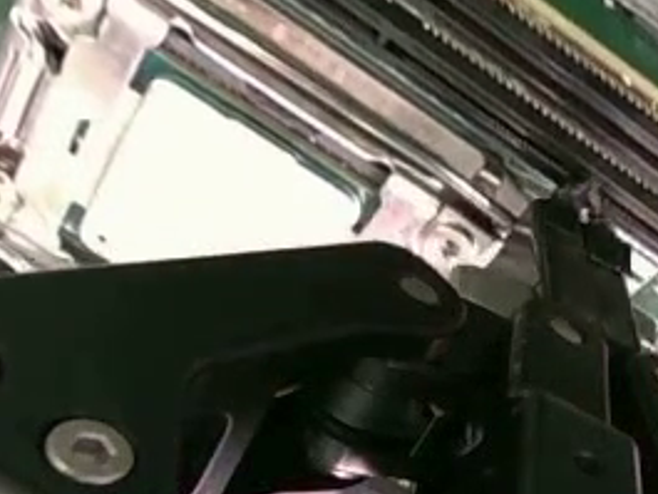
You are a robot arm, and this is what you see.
(1) What's the camera depth reading for pixel 420,33? Tell me briefly.
Solution: Roughly 5.7 in.
(2) depth from camera for pixel 405,65
Tell me briefly.
Solution: Looks like 5.8 in.
(3) Next: pixel 636,95 or pixel 157,378, which is closer to the camera? Answer in a sentence.
Solution: That would be pixel 157,378.
